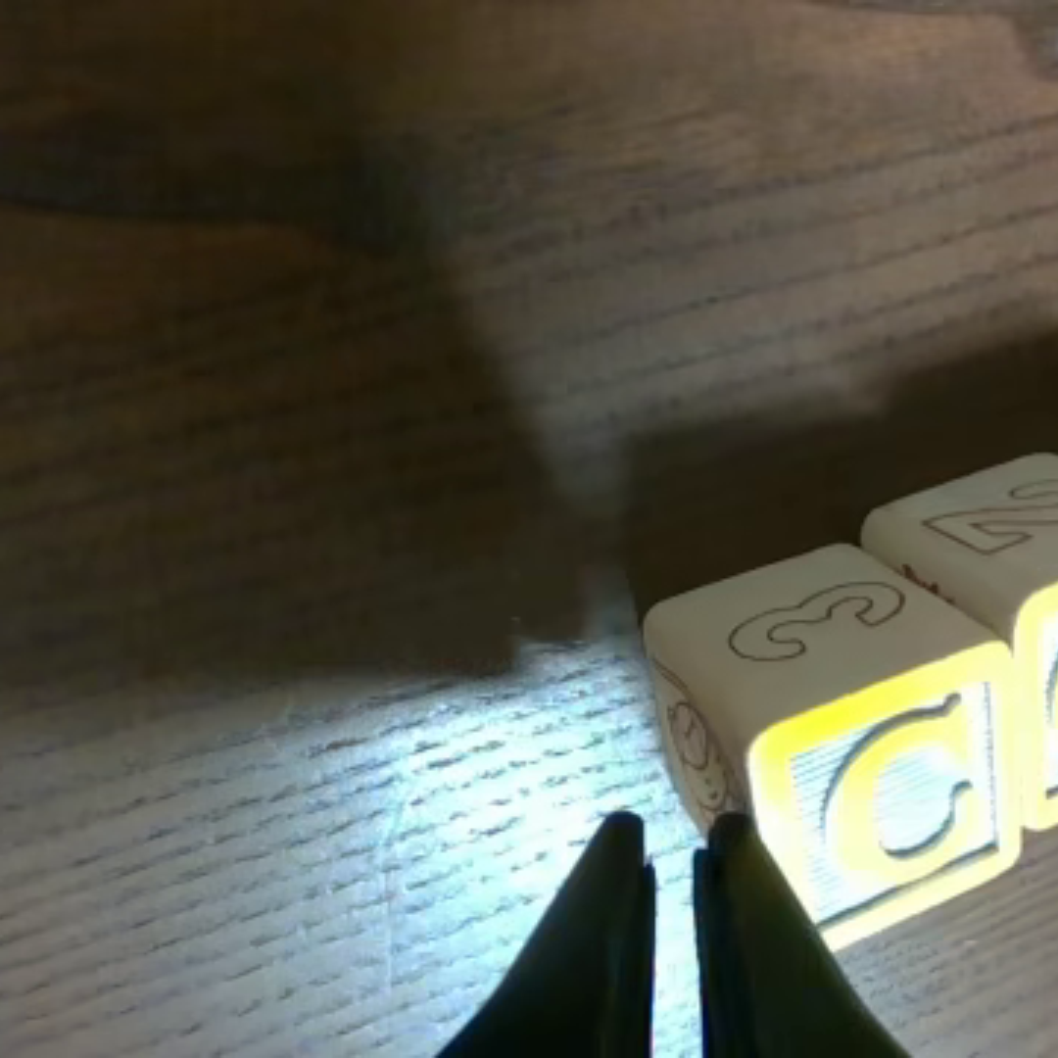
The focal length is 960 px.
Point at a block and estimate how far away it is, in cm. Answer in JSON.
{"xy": [833, 674], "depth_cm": 9.2}
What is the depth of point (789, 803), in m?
0.089
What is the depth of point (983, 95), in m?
0.108
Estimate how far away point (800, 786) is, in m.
0.089
